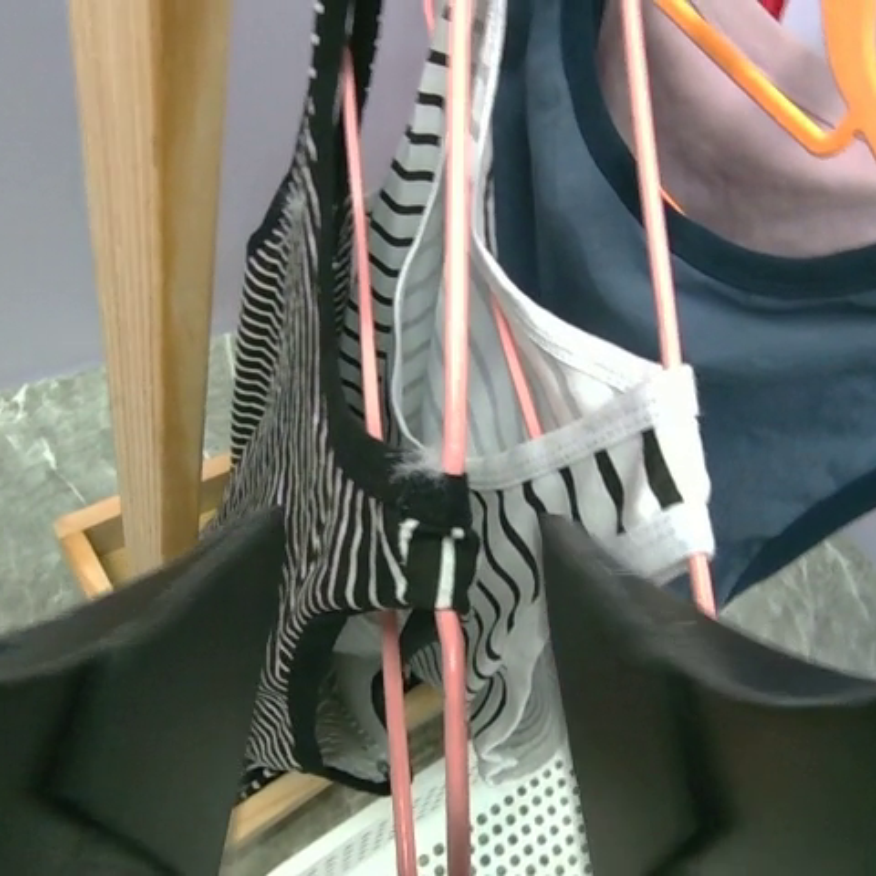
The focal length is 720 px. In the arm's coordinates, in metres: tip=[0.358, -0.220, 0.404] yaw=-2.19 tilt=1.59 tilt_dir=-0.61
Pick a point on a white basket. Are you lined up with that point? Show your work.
White basket: at (524, 822)
Spot straight below the gripper: (410, 527)
Gap right in the picture ~ 0.177 m
Gap up in the picture ~ 0.036 m, ignoring height (the point only appears below the landing spot because of the viewpoint)
Picture right, in the arm's axes = (cos(yaw), sin(yaw)) = (cos(-2.19), sin(-2.19)) = (-0.580, -0.814)
Picture up, in the arm's axes = (-sin(yaw), cos(yaw)) = (0.814, -0.580)
Move = gap right * picture right + gap up * picture up = 0.177 * (-0.580, -0.814) + 0.036 * (0.814, -0.580) = (-0.073, -0.165) m
Goal = tip + move = (0.358, -0.220) + (-0.073, -0.165) = (0.285, -0.385) m
Distance to move = sqrt((-0.073)**2 + (-0.165)**2) = 0.180 m
Lined up (within 0.02 m)? 0.180 >= 0.02, so no
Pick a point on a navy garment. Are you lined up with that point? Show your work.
Navy garment: at (862, 373)
Spot straight below the gripper: (410, 527)
Gap right in the picture ~ 0.163 m
Gap up in the picture ~ 0.101 m
Picture right, in the arm's axes = (cos(yaw), sin(yaw)) = (cos(-2.19), sin(-2.19)) = (-0.580, -0.814)
Picture up, in the arm's axes = (-sin(yaw), cos(yaw)) = (0.814, -0.580)
Move = gap right * picture right + gap up * picture up = 0.163 * (-0.580, -0.814) + 0.101 * (0.814, -0.580) = (-0.012, -0.191) m
Goal = tip + move = (0.358, -0.220) + (-0.012, -0.191) = (0.346, -0.411) m
Distance to move = sqrt((-0.012)**2 + (-0.191)**2) = 0.191 m
Lined up (within 0.02 m)? 0.191 >= 0.02, so no
